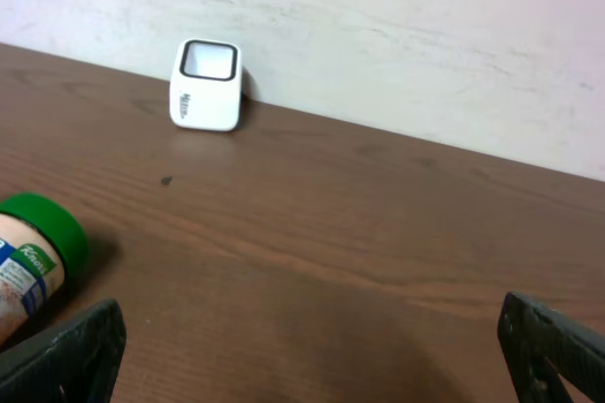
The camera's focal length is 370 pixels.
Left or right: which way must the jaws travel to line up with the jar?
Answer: Left
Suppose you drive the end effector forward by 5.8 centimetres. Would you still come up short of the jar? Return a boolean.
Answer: True
